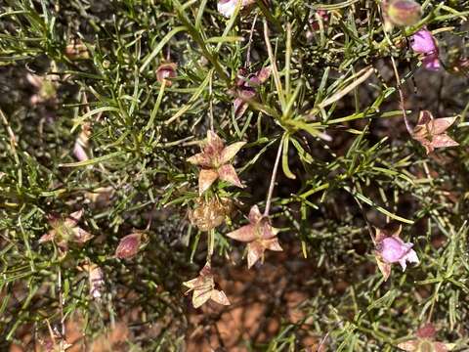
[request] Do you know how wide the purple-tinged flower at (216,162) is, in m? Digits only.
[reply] 0.020
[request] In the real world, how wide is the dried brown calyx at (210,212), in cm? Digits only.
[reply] 1.7
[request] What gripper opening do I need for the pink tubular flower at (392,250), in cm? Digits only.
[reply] 1.4
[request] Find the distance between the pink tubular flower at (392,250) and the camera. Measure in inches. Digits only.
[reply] 16.2
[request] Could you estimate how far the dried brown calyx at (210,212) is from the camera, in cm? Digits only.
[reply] 39.6
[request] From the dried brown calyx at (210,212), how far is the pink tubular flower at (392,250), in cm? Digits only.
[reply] 7.2
